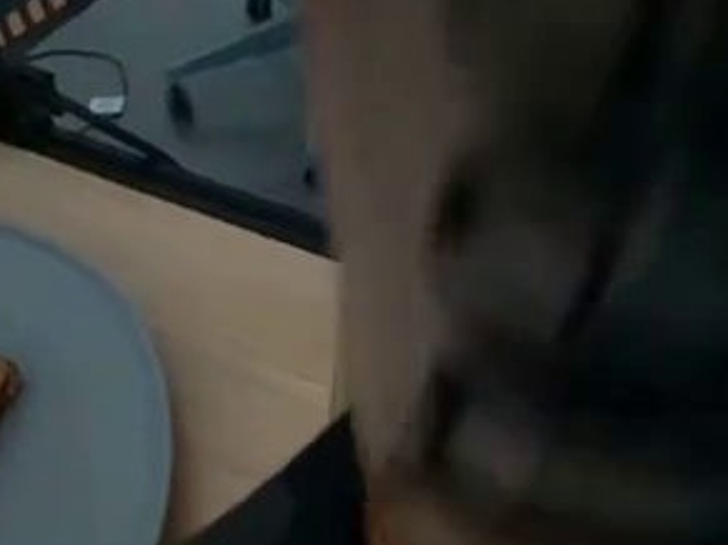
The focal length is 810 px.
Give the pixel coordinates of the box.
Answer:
(661,251)

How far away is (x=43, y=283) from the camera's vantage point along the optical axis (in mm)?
328

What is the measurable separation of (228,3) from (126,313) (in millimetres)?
1813

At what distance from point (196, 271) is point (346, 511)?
29.6cm

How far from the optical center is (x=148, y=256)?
361 millimetres

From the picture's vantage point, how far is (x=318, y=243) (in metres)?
0.37

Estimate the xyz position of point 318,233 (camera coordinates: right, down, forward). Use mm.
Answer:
(-20, -17, 369)

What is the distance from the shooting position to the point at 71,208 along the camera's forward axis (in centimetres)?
38.1

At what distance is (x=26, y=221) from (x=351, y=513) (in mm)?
346

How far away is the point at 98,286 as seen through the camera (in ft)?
1.07

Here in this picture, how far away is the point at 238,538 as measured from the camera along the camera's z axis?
6.4 centimetres

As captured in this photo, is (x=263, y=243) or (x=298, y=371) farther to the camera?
(x=263, y=243)

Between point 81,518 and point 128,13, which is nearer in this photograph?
point 81,518

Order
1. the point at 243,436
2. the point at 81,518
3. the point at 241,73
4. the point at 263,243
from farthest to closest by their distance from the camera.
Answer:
the point at 241,73 → the point at 263,243 → the point at 243,436 → the point at 81,518

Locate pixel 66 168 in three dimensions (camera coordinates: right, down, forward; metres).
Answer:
(-0.142, -0.050, 0.399)

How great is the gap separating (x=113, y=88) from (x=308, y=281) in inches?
62.16

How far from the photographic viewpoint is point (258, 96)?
175.1 cm

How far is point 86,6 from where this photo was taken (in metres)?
2.01
